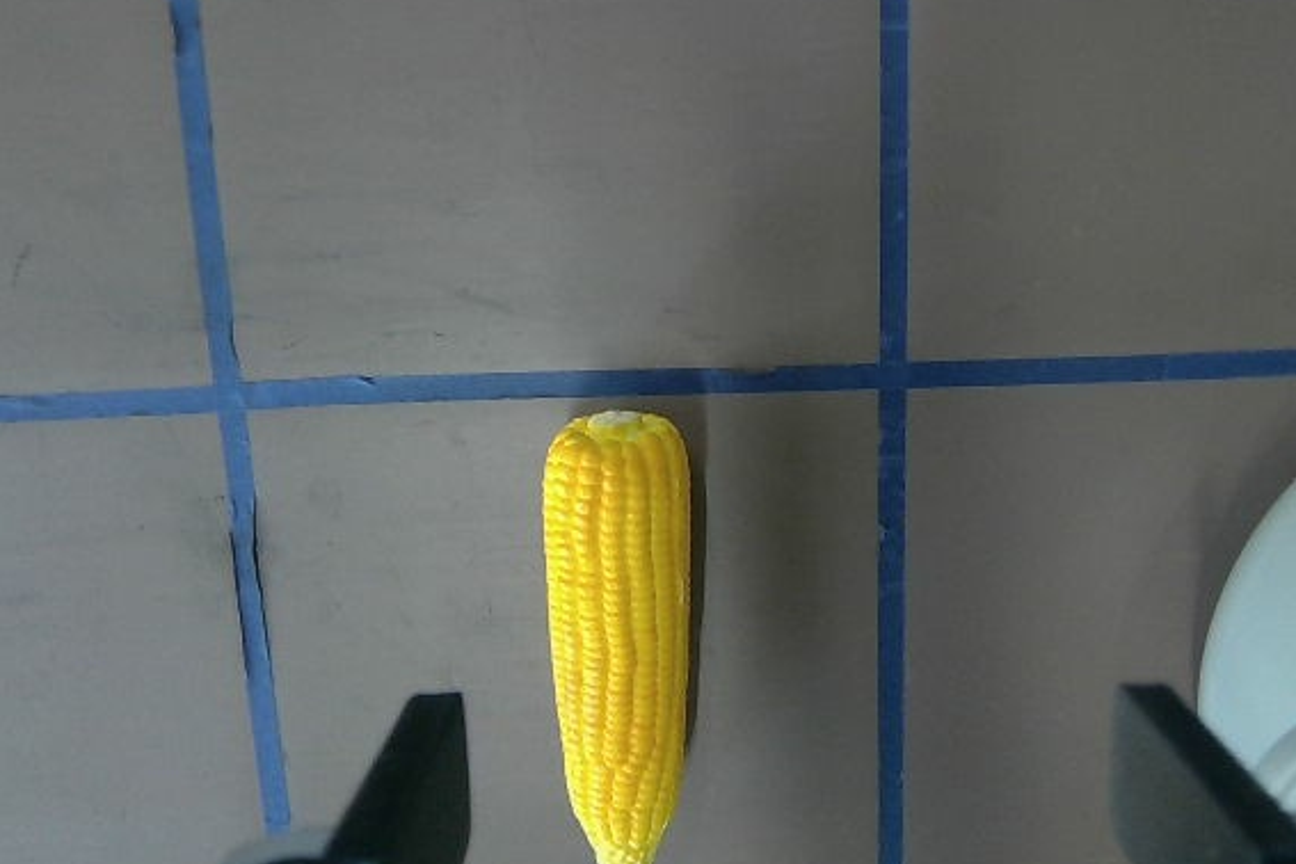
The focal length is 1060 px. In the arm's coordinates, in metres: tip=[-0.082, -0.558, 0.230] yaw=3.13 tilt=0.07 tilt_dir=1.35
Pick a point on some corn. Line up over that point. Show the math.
Corn: pixel (618, 462)
Spot straight below the gripper: (742, 384)
Error right in the picture ≈ -0.042 m
Error up in the picture ≈ -0.015 m
Picture right, in the arm's axes = (cos(yaw), sin(yaw)) = (cos(3.13), sin(3.13)) = (-1.000, 0.012)
Picture up, in the arm's axes = (-sin(yaw), cos(yaw)) = (-0.012, -1.000)
Move = error right × picture right + error up × picture up = -0.042 × (-1.000, 0.012) + (-0.015) × (-0.012, -1.000) = (0.042, 0.014) m
New position = tip + move = (-0.082, -0.558) + (0.042, 0.014) = (-0.040, -0.544) m
Length of the move = √(0.042² + 0.014²) = 0.044 m
Already lined up (within 0.02 m)? 0.044 ≥ 0.02, so no
